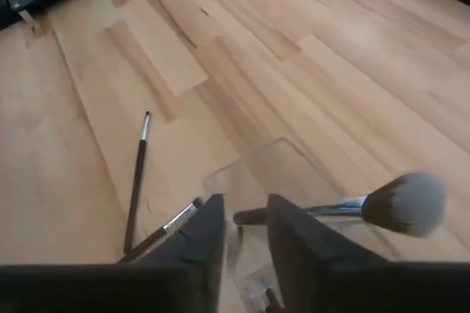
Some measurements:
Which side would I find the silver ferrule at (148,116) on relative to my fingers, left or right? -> I'm going with left.
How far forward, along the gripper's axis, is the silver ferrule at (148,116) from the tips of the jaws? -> Looks like 19.2cm.
